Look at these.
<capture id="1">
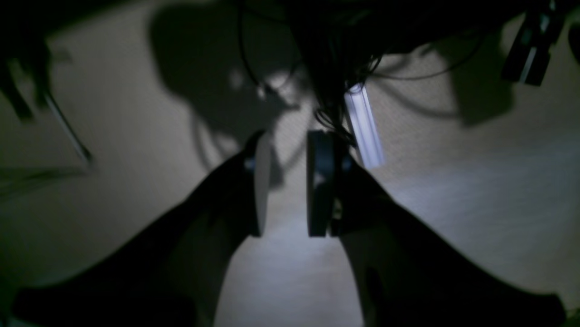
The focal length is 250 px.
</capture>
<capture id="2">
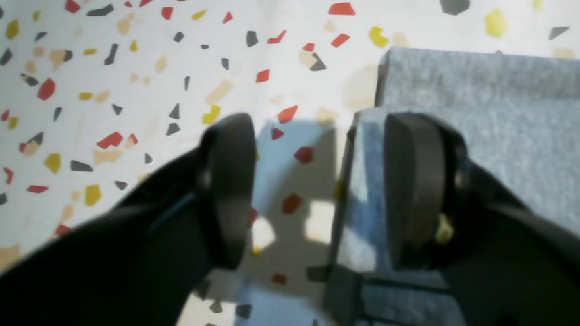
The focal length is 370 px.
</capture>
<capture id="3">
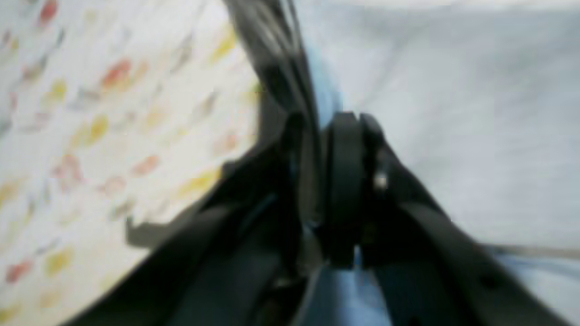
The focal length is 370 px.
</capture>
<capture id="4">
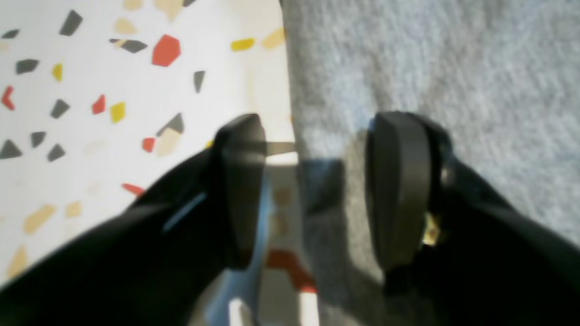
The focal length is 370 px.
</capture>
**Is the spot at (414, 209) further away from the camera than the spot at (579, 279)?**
Yes

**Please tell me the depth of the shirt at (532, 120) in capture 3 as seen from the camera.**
Its depth is about 15.1 centimetres.

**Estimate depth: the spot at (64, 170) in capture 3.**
About 21.8 centimetres from the camera.

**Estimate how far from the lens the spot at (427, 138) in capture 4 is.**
8.4 centimetres, roughly.

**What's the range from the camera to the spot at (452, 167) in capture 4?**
Maybe 8.1 centimetres.

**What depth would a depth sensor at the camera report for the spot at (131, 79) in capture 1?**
Its depth is about 30.3 centimetres.

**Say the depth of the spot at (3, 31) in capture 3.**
It's 24.2 centimetres away.

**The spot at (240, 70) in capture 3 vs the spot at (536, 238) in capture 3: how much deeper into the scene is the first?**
by 4.7 centimetres

